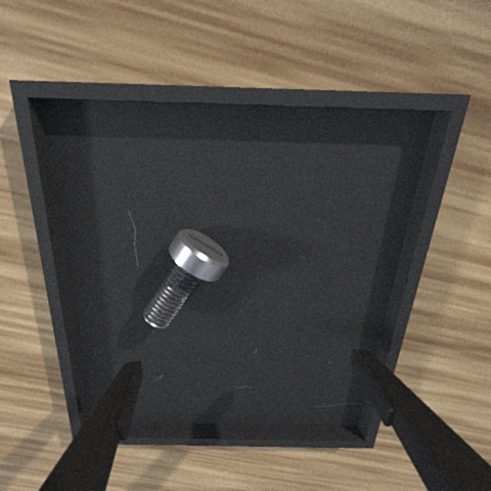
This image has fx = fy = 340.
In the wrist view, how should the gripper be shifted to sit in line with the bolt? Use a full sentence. You point straight at the bolt after moving 2.4 cm to the left and 1.9 cm up.
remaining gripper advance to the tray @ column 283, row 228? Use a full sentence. Depth-wise, along the approach, the tray lies in front of the fingers by 3.8 cm.
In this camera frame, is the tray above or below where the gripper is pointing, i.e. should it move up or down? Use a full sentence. To face the tray head-on, the arm should shift in its camera frame up.
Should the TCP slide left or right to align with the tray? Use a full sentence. Relative to the gripper, the tray is on the right.
